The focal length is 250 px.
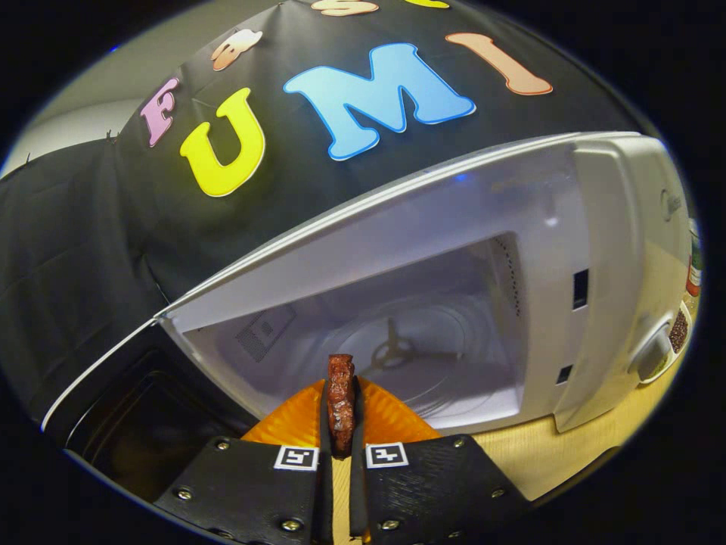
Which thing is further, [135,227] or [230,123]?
[135,227]

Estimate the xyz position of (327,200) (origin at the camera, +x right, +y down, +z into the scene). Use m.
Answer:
(-0.071, -0.175, 0.497)

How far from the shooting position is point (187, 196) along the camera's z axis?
565mm

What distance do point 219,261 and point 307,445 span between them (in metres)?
0.68

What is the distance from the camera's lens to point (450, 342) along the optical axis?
0.24 m

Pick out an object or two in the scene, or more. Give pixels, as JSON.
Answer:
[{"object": "open microwave", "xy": [379, 303]}]

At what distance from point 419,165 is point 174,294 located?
900 millimetres

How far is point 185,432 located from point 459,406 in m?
0.25

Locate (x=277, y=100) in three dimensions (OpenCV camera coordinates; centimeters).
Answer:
(-18.8, -47.5, 42.3)

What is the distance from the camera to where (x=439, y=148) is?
0.41 meters

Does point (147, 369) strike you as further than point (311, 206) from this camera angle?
No

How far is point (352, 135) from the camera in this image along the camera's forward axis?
431 millimetres

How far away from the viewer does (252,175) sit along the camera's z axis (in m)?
0.51

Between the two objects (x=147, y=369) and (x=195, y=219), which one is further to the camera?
(x=195, y=219)

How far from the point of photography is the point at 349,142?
0.44 meters

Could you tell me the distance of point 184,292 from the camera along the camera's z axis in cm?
69.3

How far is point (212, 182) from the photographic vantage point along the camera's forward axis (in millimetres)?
536
